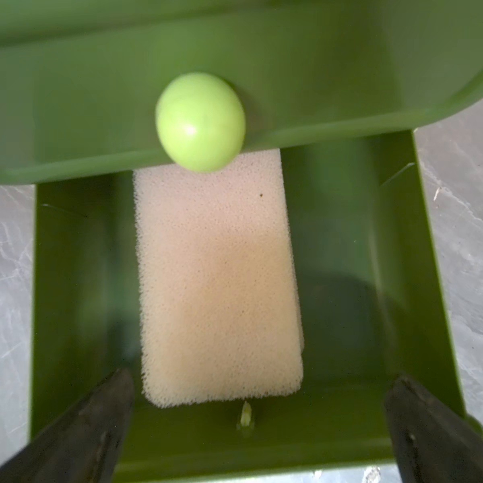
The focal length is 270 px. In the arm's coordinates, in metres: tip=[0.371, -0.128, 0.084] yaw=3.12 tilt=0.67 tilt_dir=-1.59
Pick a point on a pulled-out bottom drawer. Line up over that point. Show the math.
Pulled-out bottom drawer: at (357, 234)
Spot straight below the gripper: (253, 368)
Error right in the picture ≈ 0.070 m
Error up in the picture ≈ 0.066 m
Picture right, in the arm's axes = (cos(yaw), sin(yaw)) = (cos(3.12), sin(3.12)) = (-1.000, 0.022)
Picture up, in the arm's axes = (-sin(yaw), cos(yaw)) = (-0.022, -1.000)
Move = error right · picture right + error up · picture up = 0.070 · (-1.000, 0.022) + 0.066 · (-0.022, -1.000) = (-0.071, -0.064) m
New position = tip + move = (0.371, -0.128) + (-0.071, -0.064) = (0.300, -0.192) m
Distance to move = √((-0.071)² + (-0.064)²) = 0.096 m
Lined up to begin with (within 0.02 m)? 0.096 ≥ 0.02, so no
